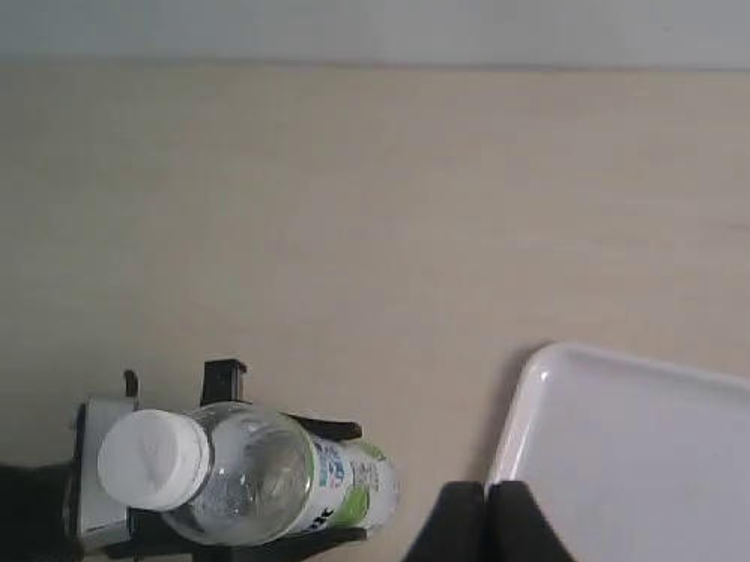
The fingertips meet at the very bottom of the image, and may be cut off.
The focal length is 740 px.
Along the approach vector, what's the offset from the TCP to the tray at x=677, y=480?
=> That'd be 30.5 centimeters.
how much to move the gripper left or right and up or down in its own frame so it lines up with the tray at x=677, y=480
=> You'd move 12.7 centimeters right and 17.8 centimeters down.
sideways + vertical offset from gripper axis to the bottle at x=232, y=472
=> It's 10.5 centimeters left and 9.5 centimeters down.
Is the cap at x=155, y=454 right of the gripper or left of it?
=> For the cap at x=155, y=454, it's left.
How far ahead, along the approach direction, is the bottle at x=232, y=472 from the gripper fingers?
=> 17.9 centimeters.
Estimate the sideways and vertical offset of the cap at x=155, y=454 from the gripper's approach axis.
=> Move 12.5 centimeters left and 7.2 centimeters down.
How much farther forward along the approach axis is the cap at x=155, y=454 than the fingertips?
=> 15.5 centimeters more.
